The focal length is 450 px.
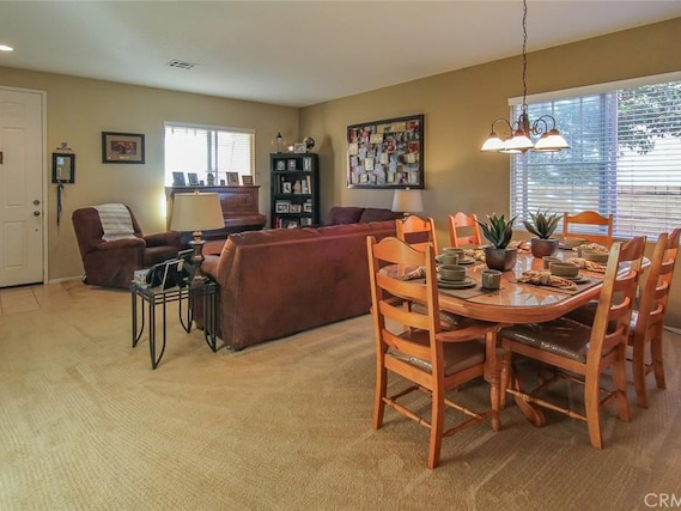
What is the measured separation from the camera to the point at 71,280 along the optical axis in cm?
583

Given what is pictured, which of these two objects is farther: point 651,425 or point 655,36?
point 655,36

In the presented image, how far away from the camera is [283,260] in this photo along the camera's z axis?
3.50 m

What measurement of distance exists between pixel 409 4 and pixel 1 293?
530 centimetres

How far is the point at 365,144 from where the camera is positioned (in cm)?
659

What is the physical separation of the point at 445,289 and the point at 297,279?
1.74 meters

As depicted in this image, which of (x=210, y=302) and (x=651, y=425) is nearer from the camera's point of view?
(x=651, y=425)

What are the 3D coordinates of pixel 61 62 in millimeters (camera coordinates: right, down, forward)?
(-3106, -2146, 5050)

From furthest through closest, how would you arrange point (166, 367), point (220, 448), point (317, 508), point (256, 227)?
point (256, 227) → point (166, 367) → point (220, 448) → point (317, 508)

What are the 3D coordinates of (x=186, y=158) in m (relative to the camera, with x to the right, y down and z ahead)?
(-2.29, -1.44, 6.74)

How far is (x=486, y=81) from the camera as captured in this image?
504 centimetres

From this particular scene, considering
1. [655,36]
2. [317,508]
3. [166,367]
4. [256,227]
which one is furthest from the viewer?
[256,227]

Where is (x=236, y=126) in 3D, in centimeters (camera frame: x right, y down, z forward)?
(-164, -203, 713)

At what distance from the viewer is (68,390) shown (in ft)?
9.01

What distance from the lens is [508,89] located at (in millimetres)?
4855

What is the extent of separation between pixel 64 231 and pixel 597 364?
6.02 meters

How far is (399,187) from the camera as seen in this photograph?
6.17 metres

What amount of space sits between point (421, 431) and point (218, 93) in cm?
590

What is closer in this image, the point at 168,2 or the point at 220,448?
the point at 220,448

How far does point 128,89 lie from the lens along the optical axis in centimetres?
607

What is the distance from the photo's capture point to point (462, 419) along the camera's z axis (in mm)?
2403

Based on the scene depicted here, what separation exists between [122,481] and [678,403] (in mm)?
2866

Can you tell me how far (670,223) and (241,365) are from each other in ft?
12.3
